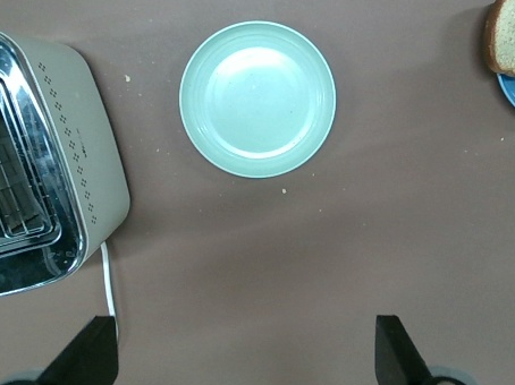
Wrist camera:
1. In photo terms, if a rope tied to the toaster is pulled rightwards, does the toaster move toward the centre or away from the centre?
Toward the centre.
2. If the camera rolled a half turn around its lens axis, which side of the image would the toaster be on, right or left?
Right.
